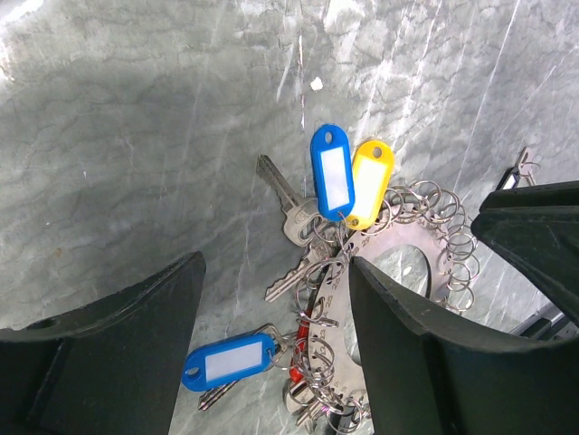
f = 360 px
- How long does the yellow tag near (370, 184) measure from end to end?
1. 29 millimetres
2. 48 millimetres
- 2.
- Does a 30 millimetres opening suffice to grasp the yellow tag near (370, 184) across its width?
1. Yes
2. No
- 1.
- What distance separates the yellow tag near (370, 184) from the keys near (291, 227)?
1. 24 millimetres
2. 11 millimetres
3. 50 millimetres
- 3.
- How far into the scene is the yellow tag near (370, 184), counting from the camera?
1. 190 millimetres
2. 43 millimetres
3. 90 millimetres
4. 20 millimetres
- 1.
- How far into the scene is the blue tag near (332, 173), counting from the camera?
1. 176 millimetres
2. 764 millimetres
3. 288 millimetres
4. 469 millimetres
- 1.
